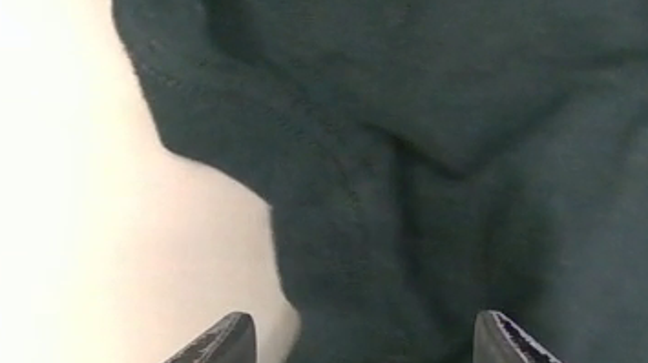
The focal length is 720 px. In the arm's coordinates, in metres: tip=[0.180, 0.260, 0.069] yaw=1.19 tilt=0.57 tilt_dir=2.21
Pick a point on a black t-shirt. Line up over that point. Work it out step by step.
Black t-shirt: pixel (586, 62)
Where the gripper would land: (310, 246)
Error right in the picture ≈ 0.054 m
Error up in the picture ≈ 0.052 m
Picture right, in the arm's axes = (cos(yaw), sin(yaw)) = (cos(1.19), sin(1.19)) = (0.372, 0.928)
Picture up, in the arm's axes = (-sin(yaw), cos(yaw)) = (-0.928, 0.372)
Move = error right × picture right + error up × picture up = 0.054 × (0.372, 0.928) + 0.052 × (-0.928, 0.372) = (-0.028, 0.069) m
New position = tip + move = (0.180, 0.260) + (-0.028, 0.069) = (0.152, 0.329) m
Length of the move = √((-0.028)² + 0.069²) = 0.074 m
Already lined up (within 0.02 m)? 0.074 ≥ 0.02, so no
